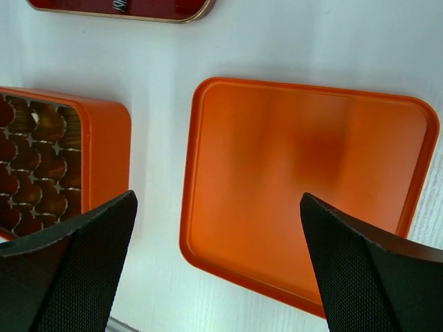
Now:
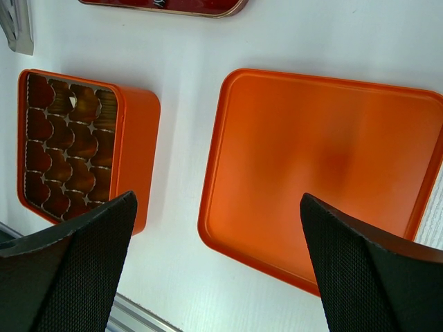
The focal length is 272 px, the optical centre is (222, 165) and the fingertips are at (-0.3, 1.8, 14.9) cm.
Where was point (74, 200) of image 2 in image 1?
[46, 224]
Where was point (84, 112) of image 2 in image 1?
[49, 129]
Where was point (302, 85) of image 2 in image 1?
[279, 92]
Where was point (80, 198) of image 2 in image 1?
[52, 222]
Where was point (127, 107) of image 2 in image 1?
[92, 124]
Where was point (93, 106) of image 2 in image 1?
[59, 121]
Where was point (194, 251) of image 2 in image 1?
[177, 269]
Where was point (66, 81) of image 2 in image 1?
[24, 98]
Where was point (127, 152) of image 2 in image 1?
[97, 172]
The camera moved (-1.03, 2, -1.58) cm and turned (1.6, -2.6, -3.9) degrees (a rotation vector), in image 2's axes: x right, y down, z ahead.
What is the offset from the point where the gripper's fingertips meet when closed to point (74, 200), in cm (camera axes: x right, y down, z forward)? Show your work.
Same point in image 1: (46, 224)
Lens distortion: small
With the camera's turn undone = (46, 224) rotated by (-1.6, 2.6, 3.9) degrees = (58, 219)
Disparity in y = 219 - 200 = 19 px
Pixels from centre = 219 - 165 = 54 px
Depth = (focal length * move down - pixels from centre * move ahead) / disparity = (272 * 2 - 54 * (-1.58)) / 19 = (544 - (-85.32)) / 19 = 629.32 / 19 = 33.1 cm
Right of the camera: about -18.2 cm
Down from the camera: about 4.3 cm
From the fingertips = (right, down, depth) - fingertips = (-18.2, 4.3, 33.1) - (-0.3, 1.8, 14.9) = (-17.9, 2.5, 18.2) cm
If I closed now, would that point be between the fingertips? no
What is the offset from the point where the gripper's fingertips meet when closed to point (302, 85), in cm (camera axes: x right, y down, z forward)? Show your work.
Same point in image 1: (279, 92)
Lens distortion: small
With the camera's turn undone = (279, 92) rotated by (-1.6, 2.6, 3.9) degrees = (296, 104)
Disparity in y = 104 - 85 = 19 px
Pixels from centre = 104 - 165 = -61 px
Depth = (focal length * move down - pixels from centre * move ahead) / disparity = (272 * 2 - (-61) * (-1.58)) / 19 = (544 - 96.38) / 19 = 447.62 / 19 = 23.6 cm
Right of the camera = (x - centre x) * depth / focal length = (302 - 222) * 23.6 / 272 = 6.9 cm
Down from the camera = (y - centre y) * depth / focal length = (85 - 165) * 23.6 / 272 = -6.9 cm
From the fingertips = (right, down, depth) - fingertips = (6.9, -6.9, 23.6) - (-0.3, 1.8, 14.9) = (7.2, -8.7, 8.7) cm
If I closed now, would that point be between the fingertips? no
